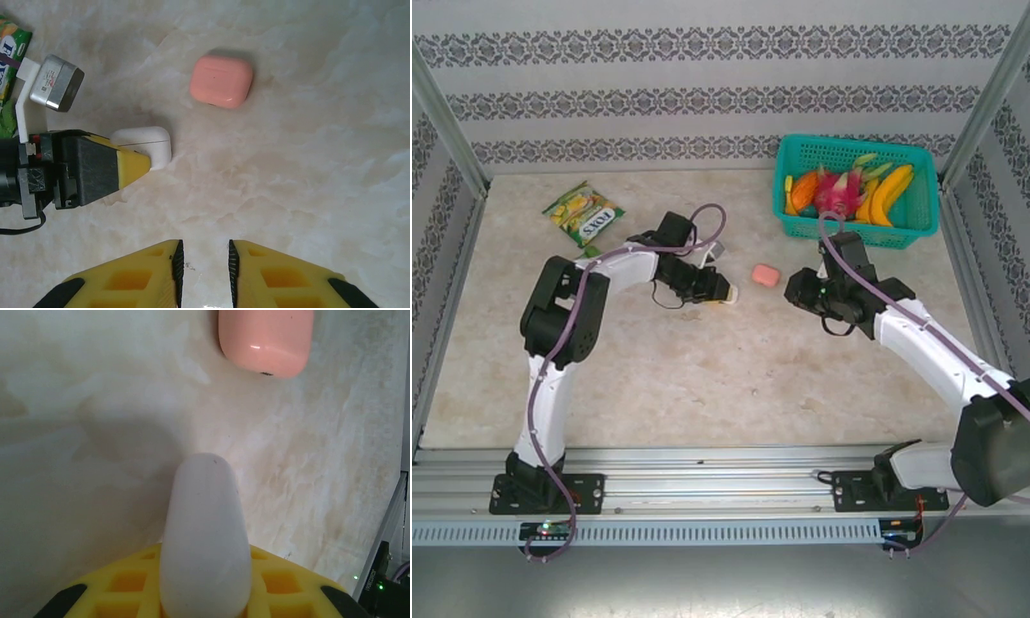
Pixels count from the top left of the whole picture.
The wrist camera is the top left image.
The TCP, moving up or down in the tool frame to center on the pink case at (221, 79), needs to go 0.04 meters up.
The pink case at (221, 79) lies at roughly 0.22 meters from the camera.
